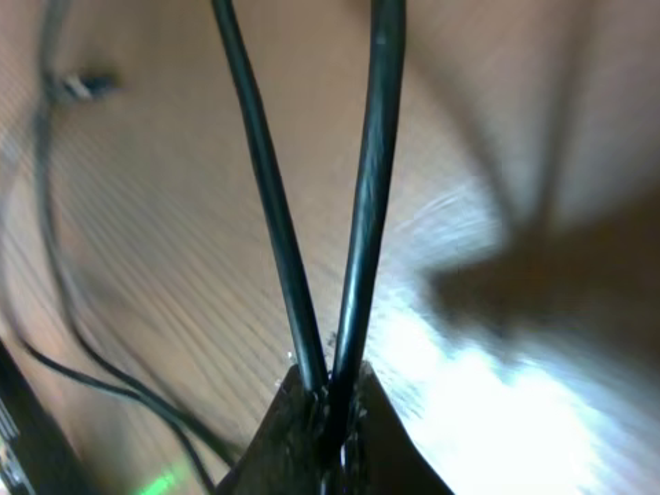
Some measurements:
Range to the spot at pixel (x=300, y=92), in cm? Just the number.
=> 12.1
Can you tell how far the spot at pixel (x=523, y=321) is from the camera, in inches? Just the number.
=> 3.8
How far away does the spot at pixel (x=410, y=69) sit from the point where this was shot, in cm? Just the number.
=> 10.0
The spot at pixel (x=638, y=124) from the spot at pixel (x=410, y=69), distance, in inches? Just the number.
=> 1.8
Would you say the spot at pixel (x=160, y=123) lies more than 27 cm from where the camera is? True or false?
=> False.
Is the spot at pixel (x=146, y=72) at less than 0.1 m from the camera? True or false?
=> False.
